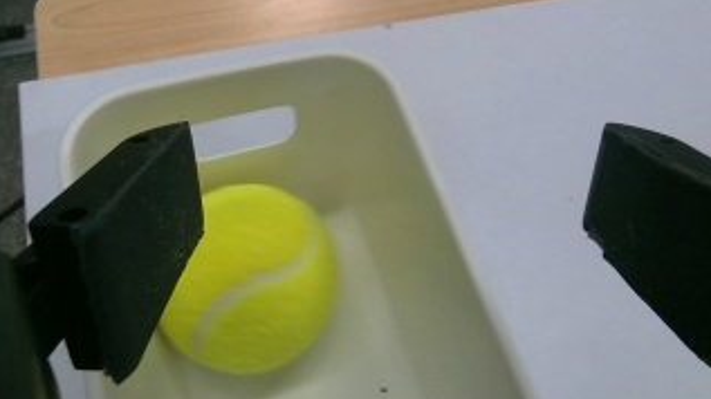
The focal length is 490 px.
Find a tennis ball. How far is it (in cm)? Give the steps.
Position in the image: (250, 308)
Edges: (227, 371), (288, 193)
Size in pixels = sqrt((288 - 227)^2 + (371 - 193)^2) = 188 px
Real size: about 7.0 cm
Depth = focal length * real size / size in pixels = 490 * 7.0 / 188 = 18.2 cm
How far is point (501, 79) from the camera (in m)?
0.288
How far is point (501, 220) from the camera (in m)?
0.241
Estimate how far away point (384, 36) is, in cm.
29.5
